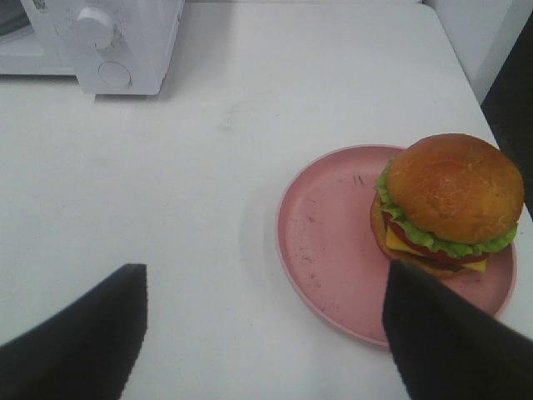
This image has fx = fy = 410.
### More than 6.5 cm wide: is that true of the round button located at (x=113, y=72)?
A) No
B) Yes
A) No

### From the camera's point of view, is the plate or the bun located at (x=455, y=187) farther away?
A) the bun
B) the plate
B) the plate

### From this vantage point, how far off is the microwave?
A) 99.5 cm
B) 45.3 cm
B) 45.3 cm

